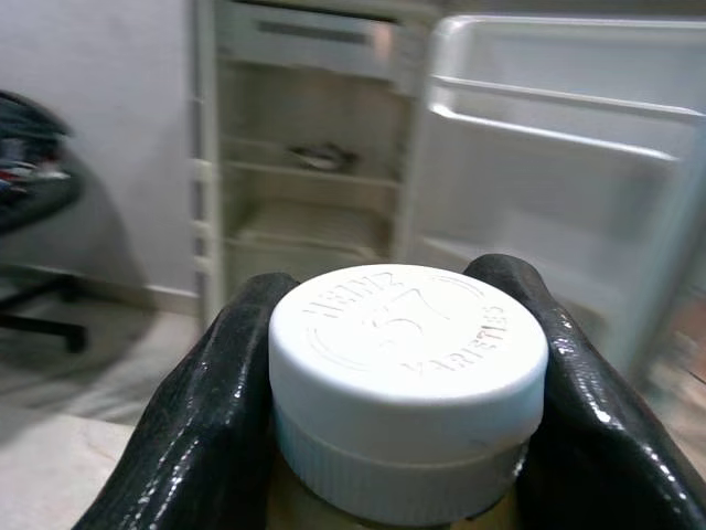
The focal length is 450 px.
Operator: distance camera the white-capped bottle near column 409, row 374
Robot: Maybe 5.6 centimetres.
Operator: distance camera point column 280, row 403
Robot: Maybe 6.1 centimetres.
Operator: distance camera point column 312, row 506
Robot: Maybe 6.2 centimetres.
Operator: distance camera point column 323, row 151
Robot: Maybe 94.1 centimetres.
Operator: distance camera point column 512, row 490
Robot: Maybe 6.5 centimetres.
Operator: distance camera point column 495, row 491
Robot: Maybe 6.1 centimetres.
